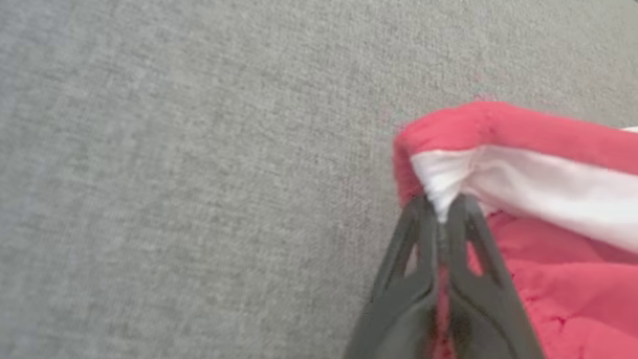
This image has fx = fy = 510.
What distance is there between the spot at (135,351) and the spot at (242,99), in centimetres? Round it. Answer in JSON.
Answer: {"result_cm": 6}
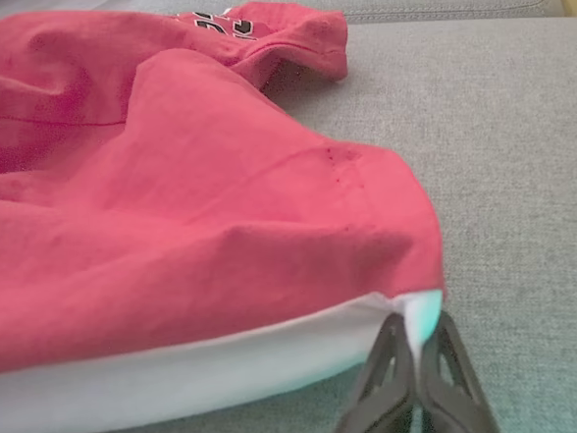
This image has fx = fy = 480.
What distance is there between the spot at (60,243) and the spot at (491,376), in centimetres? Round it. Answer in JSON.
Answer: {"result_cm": 13}
